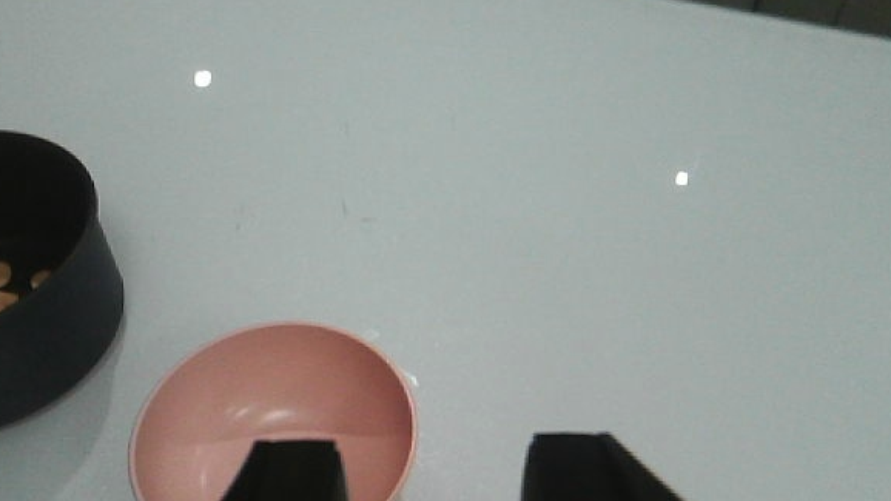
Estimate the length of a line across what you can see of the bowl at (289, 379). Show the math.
Actual size ≈ 13.3 cm
Edge pixels: (131, 440), (414, 425)
Apparent size = √((414 - 131)² + (440 - 425)²) = 283 px
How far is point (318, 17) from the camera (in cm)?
73.3
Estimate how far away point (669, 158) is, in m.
0.59
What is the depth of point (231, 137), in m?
0.61
